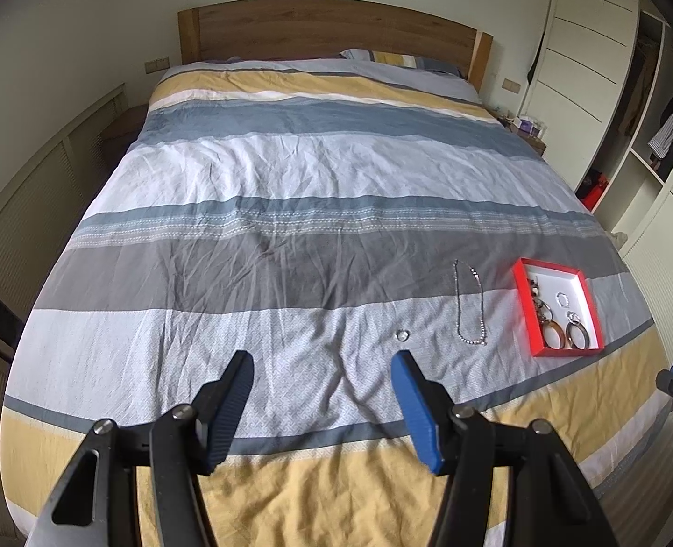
Roughly how far is the spot at pixel x=383, y=188 from the spot at pixel x=371, y=41 in the actual scene? (in inches)
Answer:
50.0 inches
For the log: distance between the spot at pixel x=214, y=493 and the spot at pixel x=466, y=88? (in inches)
Answer:
73.2 inches
I need the actual distance from the spot at pixel x=163, y=330 to the spot at pixel x=137, y=414, not the on-screen one. (in inches)
Answer:
5.2 inches
Tell me the distance between the camera and the spot at pixel x=214, y=493. (in inches)
Answer:
9.5 inches
